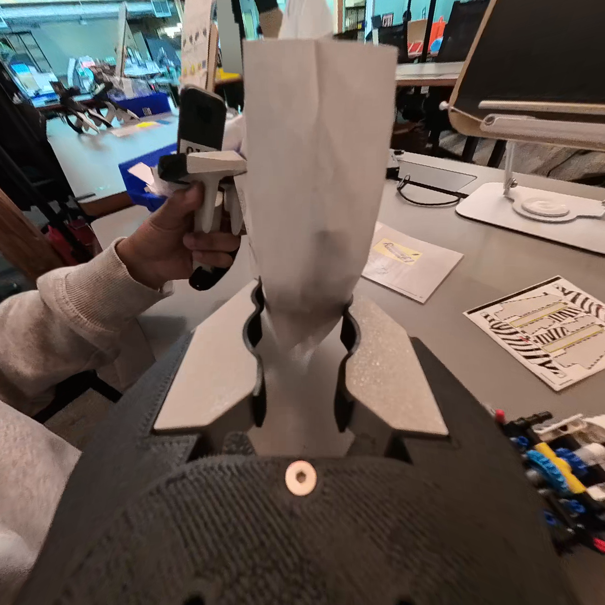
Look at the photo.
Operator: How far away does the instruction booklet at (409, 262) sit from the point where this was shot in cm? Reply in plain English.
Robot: The z-distance from the camera to the instruction booklet at (409, 262) is 36.9 centimeters.
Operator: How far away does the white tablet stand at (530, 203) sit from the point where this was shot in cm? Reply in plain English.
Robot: The z-distance from the camera to the white tablet stand at (530, 203) is 42.6 centimeters.
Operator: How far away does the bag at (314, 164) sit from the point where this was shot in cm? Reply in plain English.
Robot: The z-distance from the camera to the bag at (314, 164) is 7.0 centimeters.
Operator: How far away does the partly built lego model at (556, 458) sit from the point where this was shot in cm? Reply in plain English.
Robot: The z-distance from the camera to the partly built lego model at (556, 458) is 14.3 centimeters.
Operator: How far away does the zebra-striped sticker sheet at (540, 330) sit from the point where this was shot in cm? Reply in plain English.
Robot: The z-distance from the camera to the zebra-striped sticker sheet at (540, 330) is 27.0 centimeters.
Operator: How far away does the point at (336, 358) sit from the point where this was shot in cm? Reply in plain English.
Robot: The z-distance from the camera to the point at (336, 358) is 27.1 centimeters.
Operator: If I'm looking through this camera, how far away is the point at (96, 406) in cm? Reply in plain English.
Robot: The scene depth at the point at (96, 406) is 100.3 centimeters.
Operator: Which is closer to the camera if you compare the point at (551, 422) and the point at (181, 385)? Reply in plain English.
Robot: The nearer to the camera, of the point at (551, 422) and the point at (181, 385), is the point at (181, 385).
